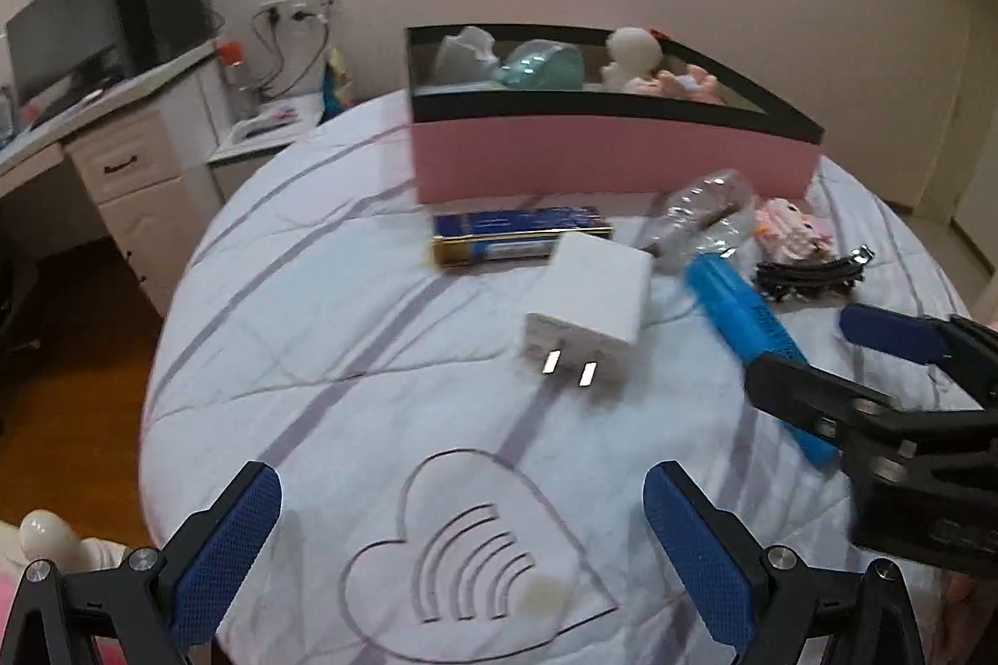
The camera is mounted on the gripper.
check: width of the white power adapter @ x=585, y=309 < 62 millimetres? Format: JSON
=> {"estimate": true}
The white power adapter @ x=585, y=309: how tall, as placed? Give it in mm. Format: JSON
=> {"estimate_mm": 18}
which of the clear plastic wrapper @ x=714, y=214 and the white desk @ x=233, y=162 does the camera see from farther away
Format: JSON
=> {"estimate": "white desk"}
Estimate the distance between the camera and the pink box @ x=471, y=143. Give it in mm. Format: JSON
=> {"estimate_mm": 196}
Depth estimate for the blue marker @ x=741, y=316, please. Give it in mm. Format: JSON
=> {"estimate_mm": 141}
